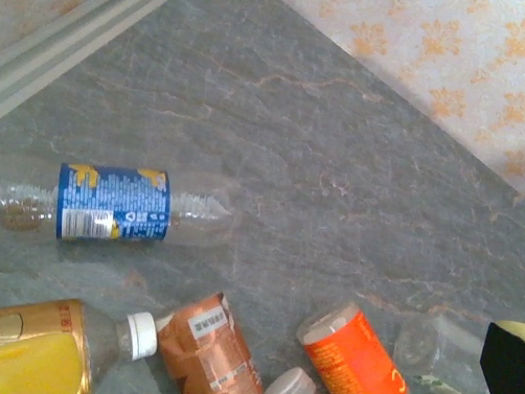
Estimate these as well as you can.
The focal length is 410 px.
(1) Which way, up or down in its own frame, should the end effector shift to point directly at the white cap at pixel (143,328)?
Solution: down
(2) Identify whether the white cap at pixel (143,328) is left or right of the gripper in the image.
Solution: left
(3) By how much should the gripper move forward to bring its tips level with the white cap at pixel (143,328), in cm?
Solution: 13.8 cm
